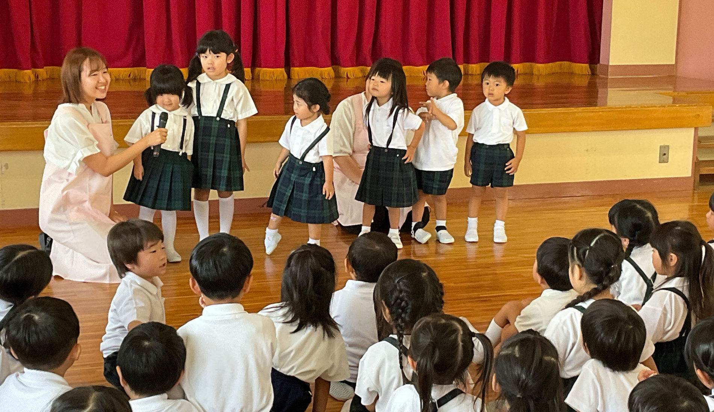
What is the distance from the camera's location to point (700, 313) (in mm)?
4199

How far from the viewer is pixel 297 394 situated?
13.2 feet

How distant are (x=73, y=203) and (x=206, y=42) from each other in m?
0.83

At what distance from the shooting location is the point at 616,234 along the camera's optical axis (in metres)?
4.96

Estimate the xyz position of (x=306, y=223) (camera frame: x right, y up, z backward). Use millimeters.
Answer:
(-222, -77, -7141)

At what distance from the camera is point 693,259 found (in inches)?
166

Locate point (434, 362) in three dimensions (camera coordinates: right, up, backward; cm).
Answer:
(14, -29, -304)

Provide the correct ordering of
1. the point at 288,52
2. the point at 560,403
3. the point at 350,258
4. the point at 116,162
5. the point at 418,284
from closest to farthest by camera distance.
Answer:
1. the point at 560,403
2. the point at 418,284
3. the point at 350,258
4. the point at 116,162
5. the point at 288,52

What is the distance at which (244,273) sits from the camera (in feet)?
11.9

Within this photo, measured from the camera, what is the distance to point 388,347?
11.8 ft

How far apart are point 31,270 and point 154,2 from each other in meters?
6.84

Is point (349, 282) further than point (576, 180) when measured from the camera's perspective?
No

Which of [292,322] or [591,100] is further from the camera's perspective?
[591,100]

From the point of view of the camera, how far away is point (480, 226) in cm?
775

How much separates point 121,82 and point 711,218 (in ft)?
20.6

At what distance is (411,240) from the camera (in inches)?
291

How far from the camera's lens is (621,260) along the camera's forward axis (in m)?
4.27

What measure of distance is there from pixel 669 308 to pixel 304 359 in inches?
38.1

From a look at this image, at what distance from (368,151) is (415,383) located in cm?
432

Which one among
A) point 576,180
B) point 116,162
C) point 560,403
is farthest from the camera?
point 576,180

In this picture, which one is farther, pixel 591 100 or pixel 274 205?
pixel 591 100

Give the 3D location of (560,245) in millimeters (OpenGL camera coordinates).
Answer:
(552, -108, -4410)

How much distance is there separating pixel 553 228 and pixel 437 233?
0.65 meters
